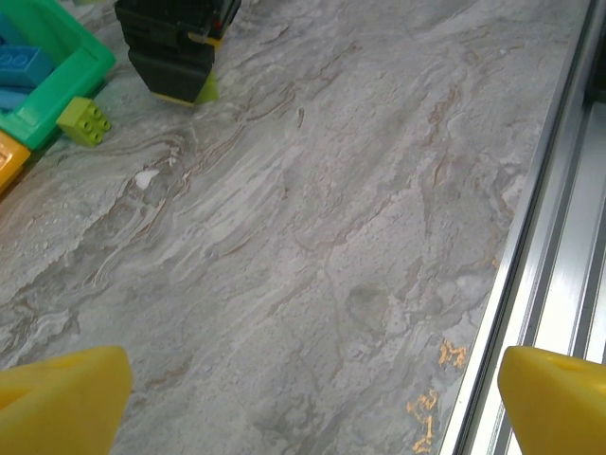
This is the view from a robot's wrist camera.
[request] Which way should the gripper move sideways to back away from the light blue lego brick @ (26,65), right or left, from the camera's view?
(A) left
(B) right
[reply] B
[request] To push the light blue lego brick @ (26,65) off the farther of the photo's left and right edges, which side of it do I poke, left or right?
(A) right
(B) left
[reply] B
